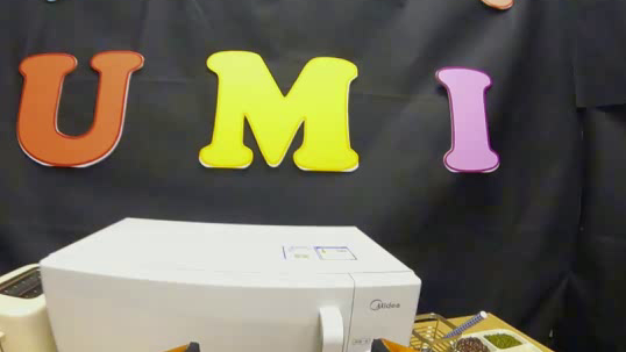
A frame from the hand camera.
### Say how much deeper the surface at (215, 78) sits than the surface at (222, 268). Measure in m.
0.400 m

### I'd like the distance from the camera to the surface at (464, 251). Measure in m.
0.824 m

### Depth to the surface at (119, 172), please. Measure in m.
0.683 m

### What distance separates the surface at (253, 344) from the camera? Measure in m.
0.320 m

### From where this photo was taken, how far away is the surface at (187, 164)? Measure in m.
0.723 m

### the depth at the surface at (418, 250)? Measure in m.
0.811 m

